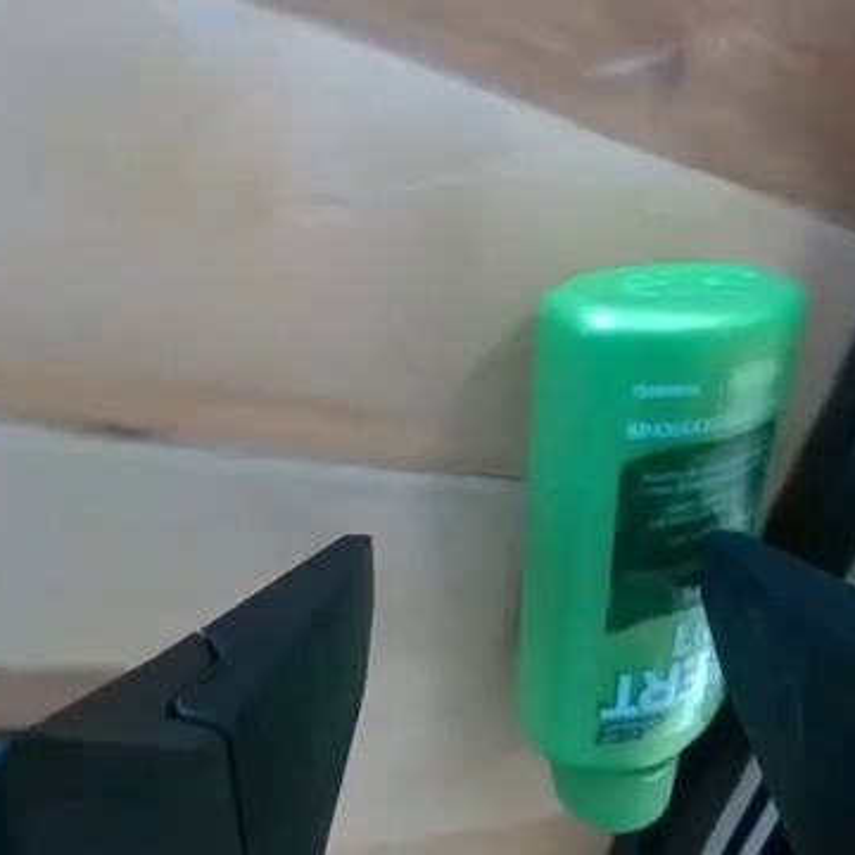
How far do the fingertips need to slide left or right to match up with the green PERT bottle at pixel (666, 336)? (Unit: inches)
Right 0.5 inches
